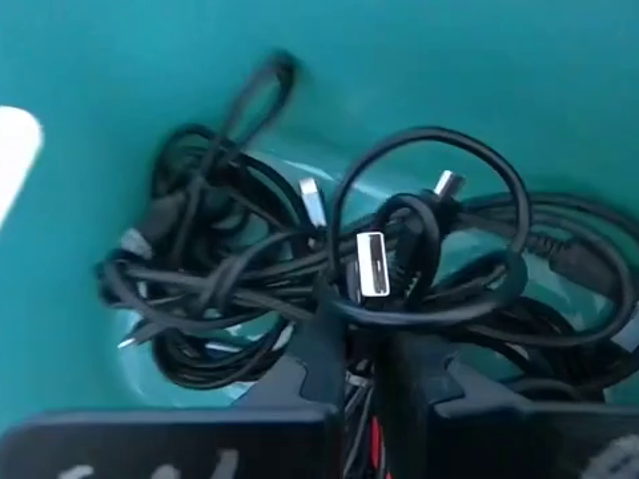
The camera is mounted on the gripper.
What is the direct line distance between the surface at (31, 365) and the surface at (545, 369)?
=> roughly 207mm
How far does the camera sit from the surface at (304, 374)?
=> About 68mm from the camera.
Range to the surface at (111, 44)?
=> Estimated at 157mm.
I need to know if the surface at (354, 313) is closer than 50mm to the camera.
=> No
